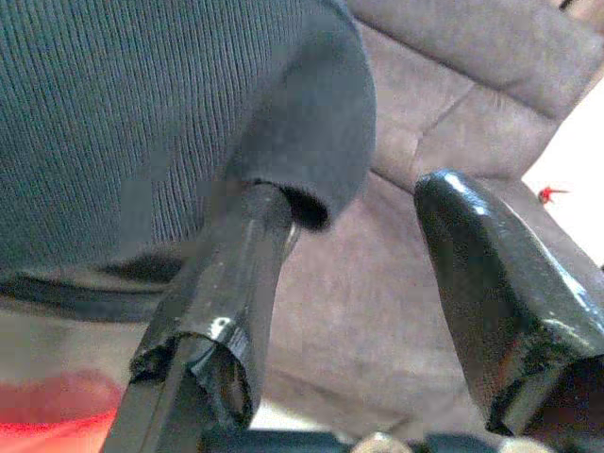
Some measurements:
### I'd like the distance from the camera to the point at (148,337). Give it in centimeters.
approximately 6.1 centimeters

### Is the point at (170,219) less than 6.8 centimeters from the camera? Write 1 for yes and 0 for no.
0

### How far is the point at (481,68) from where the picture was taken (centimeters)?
approximately 92.0 centimeters

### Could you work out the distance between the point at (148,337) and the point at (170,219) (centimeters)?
approximately 4.0 centimeters

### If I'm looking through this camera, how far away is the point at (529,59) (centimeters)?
approximately 90.8 centimeters

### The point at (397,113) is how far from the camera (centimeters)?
approximately 91.1 centimeters

